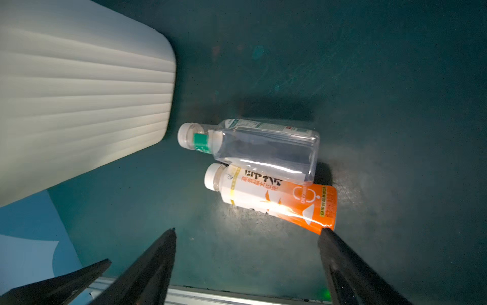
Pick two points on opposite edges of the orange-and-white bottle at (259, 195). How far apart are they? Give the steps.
Physical size ~ 17.8 cm
Edge pixels: (204, 184), (336, 212)
Apparent size = sqrt((336 - 204)**2 + (212 - 184)**2) = 135 px
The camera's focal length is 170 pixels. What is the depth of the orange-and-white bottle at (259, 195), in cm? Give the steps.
Depth = focal length * physical size / apparent size = 170 * 17.8 / 135 = 22.4 cm
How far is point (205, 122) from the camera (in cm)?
29.2
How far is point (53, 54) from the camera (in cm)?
14.5
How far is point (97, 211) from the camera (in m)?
0.483
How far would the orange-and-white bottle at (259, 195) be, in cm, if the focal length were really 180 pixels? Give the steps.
Depth = focal length * physical size / apparent size = 180 * 17.8 / 135 = 23.7 cm
